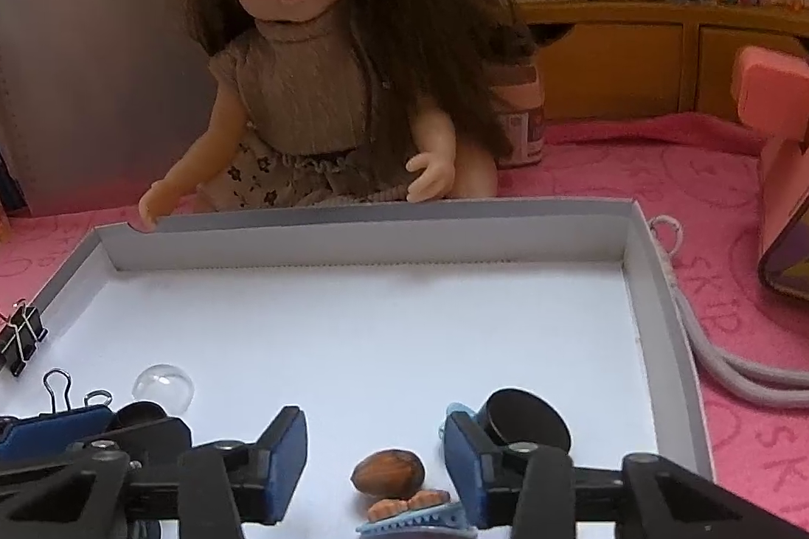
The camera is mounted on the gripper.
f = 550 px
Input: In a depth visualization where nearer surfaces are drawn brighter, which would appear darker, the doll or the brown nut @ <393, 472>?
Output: The doll
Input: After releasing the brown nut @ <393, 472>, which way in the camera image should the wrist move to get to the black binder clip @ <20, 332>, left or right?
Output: Left
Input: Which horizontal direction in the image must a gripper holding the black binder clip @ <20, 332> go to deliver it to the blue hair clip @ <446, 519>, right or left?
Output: Right
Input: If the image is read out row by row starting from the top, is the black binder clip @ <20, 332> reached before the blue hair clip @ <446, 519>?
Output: Yes
